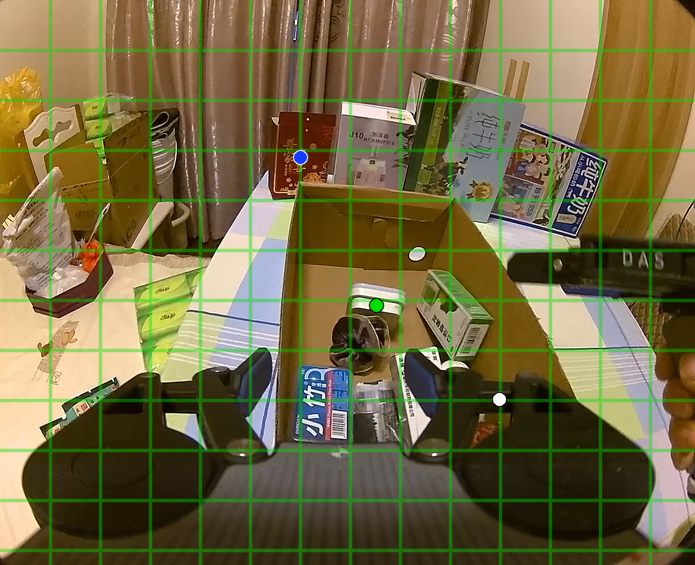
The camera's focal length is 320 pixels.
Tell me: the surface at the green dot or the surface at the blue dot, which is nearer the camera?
surface at the green dot

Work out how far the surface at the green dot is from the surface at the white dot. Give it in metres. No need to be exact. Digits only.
0.26

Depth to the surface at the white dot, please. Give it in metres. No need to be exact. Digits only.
0.08

